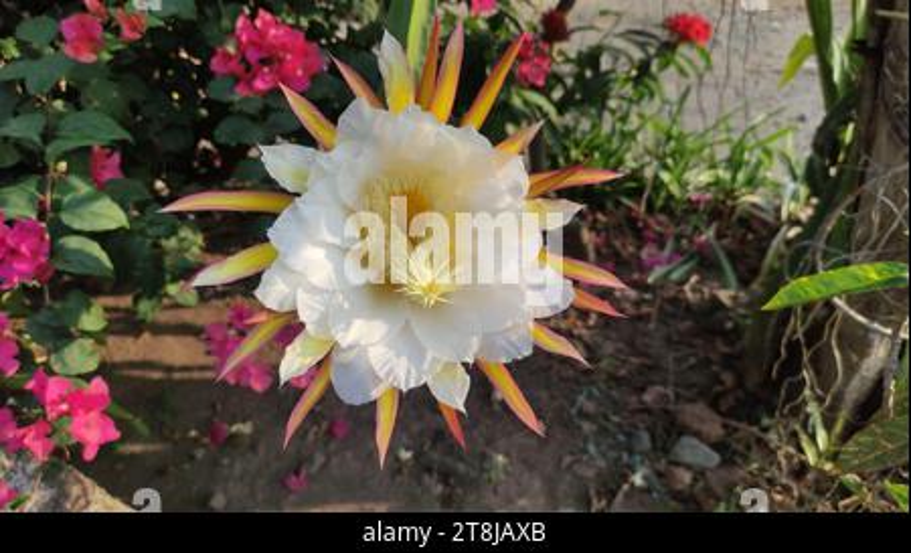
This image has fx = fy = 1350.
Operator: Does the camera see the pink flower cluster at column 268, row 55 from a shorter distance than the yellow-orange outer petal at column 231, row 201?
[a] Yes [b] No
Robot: b
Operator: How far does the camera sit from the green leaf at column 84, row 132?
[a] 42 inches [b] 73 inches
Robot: a
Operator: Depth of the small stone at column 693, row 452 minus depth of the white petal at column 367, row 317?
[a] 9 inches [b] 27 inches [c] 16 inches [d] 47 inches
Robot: b
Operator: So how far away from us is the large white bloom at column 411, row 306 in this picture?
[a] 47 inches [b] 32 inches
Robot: b
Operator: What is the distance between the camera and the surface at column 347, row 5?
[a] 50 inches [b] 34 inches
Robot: a
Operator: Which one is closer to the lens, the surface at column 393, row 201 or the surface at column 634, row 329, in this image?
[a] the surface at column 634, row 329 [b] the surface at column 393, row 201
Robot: b
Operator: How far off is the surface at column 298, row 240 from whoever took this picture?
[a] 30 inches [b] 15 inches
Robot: a
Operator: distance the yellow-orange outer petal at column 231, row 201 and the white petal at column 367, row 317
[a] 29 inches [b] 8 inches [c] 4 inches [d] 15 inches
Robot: c
